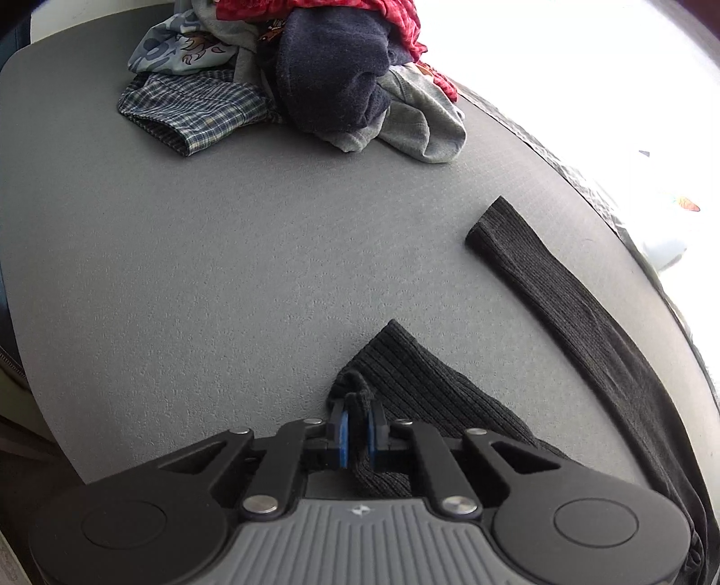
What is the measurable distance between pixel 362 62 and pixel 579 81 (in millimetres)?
502

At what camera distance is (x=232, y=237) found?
20.7 cm

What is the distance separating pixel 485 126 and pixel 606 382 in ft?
1.524

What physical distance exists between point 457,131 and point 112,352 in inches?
15.16

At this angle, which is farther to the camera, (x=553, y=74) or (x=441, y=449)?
(x=553, y=74)

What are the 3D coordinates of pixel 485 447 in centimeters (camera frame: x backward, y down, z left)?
(-8.3, 3.2, -3.5)

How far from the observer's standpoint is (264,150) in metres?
0.259

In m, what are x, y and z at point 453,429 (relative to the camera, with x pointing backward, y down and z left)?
(-0.182, 0.058, -0.055)

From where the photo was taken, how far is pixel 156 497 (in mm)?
56

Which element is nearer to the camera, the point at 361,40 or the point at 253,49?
the point at 361,40

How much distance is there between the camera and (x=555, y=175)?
49.1cm

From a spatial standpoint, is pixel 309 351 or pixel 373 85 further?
pixel 373 85

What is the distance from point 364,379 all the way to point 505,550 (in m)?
0.136

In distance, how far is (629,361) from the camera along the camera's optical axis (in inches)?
11.38

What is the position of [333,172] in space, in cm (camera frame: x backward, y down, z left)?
(-27.1, -13.6, 2.2)

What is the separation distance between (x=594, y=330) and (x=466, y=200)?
19.5cm

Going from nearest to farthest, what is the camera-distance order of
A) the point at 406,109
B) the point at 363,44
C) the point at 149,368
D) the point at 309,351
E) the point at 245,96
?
the point at 149,368 → the point at 309,351 → the point at 363,44 → the point at 245,96 → the point at 406,109

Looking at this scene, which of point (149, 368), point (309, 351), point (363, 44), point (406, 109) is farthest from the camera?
point (406, 109)

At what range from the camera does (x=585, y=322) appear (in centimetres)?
29.3

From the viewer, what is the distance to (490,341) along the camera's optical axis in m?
0.238

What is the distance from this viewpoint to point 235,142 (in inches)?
10.00

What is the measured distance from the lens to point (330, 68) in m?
0.211

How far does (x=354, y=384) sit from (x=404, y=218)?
0.161 m
